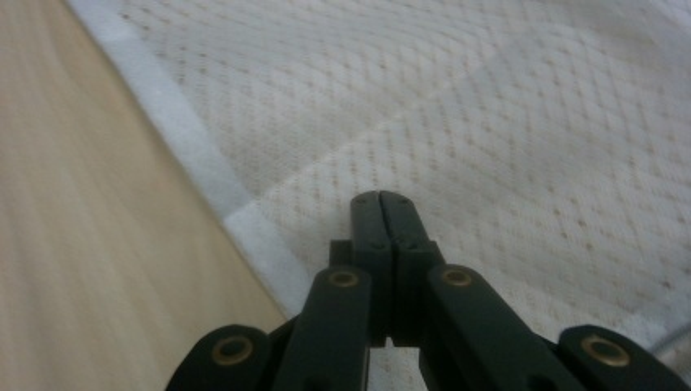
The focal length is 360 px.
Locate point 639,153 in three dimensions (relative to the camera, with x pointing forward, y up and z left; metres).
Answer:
(0.120, 0.014, -0.101)

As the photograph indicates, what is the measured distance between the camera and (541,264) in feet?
0.335

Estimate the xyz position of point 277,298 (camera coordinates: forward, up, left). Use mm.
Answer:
(100, -29, 19)

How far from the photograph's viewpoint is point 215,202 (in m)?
0.117

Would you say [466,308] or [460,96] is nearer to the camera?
[466,308]

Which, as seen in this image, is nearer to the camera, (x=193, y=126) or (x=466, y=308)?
(x=466, y=308)

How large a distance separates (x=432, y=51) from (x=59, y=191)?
0.447ft

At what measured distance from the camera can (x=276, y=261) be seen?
99 mm

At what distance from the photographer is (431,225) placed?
106 mm

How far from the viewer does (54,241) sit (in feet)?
0.367

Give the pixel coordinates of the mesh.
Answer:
(488, 121)

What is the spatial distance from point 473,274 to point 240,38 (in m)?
0.122

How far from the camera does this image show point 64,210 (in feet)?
0.374

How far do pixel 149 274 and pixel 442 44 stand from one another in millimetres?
128

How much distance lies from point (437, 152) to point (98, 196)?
112 millimetres

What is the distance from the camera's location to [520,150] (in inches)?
4.63

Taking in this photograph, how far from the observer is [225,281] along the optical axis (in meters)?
0.112

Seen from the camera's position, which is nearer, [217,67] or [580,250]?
[580,250]
